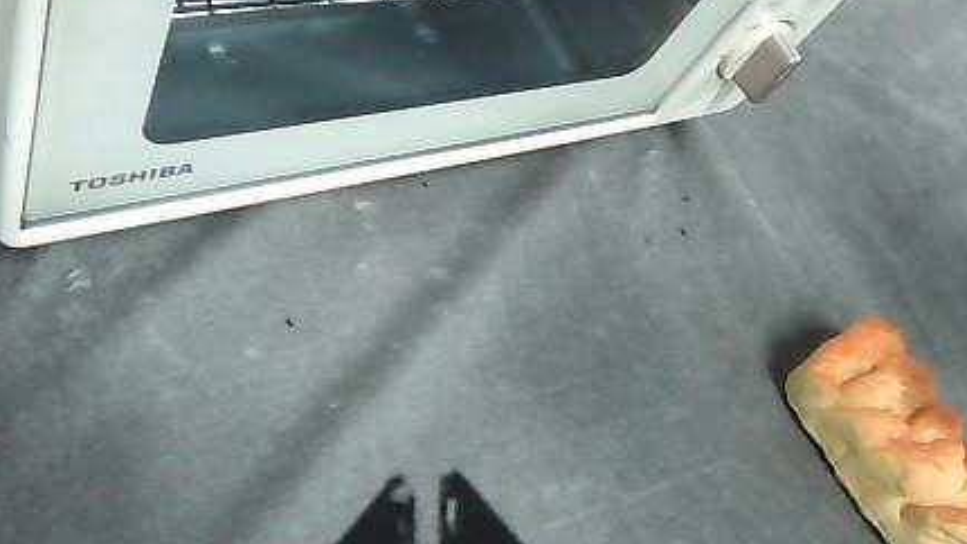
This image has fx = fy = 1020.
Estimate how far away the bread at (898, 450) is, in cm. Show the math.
True span ≈ 5.6 cm
Edges: (847, 489), (954, 410)
Span in the image = √((954 - 847)² + (489 - 410)²) = 133 px
Depth = focal length · true span / span in the image = 1020 · 5.6 / 133 = 42.9 cm
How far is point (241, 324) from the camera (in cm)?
38.8
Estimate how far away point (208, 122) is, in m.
0.334
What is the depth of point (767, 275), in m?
0.518
